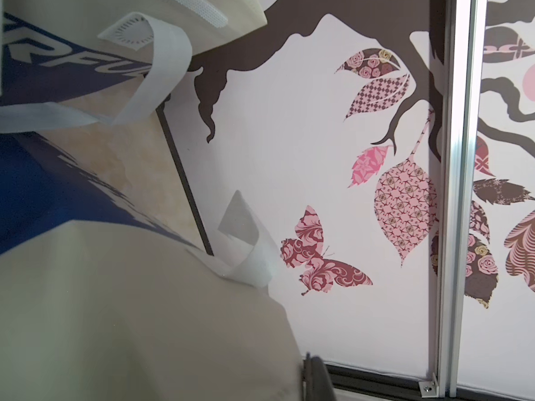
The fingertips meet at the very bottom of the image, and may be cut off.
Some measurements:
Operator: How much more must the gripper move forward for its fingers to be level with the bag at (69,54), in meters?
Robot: I'd say 0.122 m.
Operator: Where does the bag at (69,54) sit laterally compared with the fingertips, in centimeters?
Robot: Maybe 13.2 cm to the left.
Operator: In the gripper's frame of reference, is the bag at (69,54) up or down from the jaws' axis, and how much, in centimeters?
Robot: It's 8.2 cm up.
